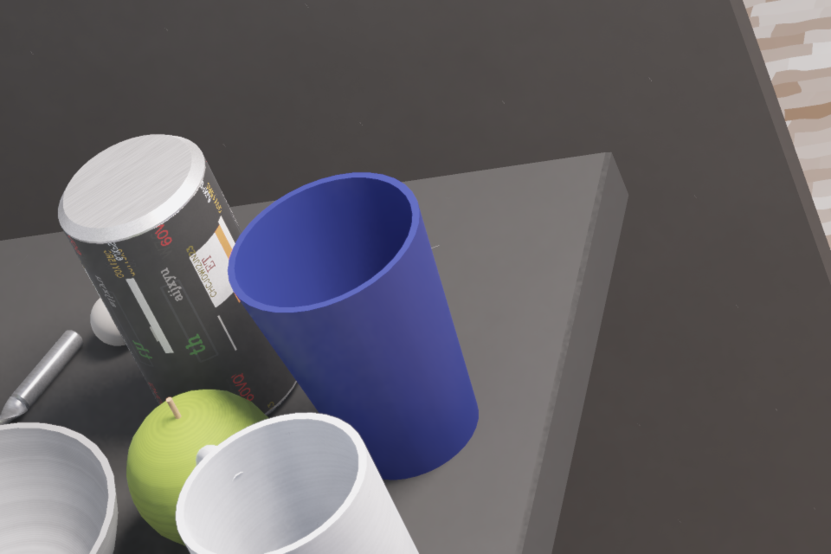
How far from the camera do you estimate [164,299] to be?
1.310 m

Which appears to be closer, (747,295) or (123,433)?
(123,433)

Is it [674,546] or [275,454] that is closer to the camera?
[275,454]

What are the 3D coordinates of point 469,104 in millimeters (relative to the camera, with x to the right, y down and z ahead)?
(29, -92, 1683)

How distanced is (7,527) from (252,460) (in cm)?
18.2

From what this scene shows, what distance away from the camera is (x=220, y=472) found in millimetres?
1206

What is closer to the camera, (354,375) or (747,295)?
(354,375)

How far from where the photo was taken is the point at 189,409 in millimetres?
1285

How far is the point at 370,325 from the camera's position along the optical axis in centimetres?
123.8

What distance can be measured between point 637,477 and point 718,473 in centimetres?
4.9

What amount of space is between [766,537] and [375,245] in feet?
2.083

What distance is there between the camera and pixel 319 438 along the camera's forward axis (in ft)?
3.951

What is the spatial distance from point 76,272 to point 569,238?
252 millimetres

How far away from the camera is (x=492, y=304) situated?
1.367 m

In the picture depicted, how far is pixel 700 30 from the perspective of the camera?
5.311 ft

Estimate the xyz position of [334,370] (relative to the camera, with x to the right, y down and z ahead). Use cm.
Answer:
(-3.2, 3.7, 125.4)

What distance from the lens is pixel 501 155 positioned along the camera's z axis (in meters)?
1.703
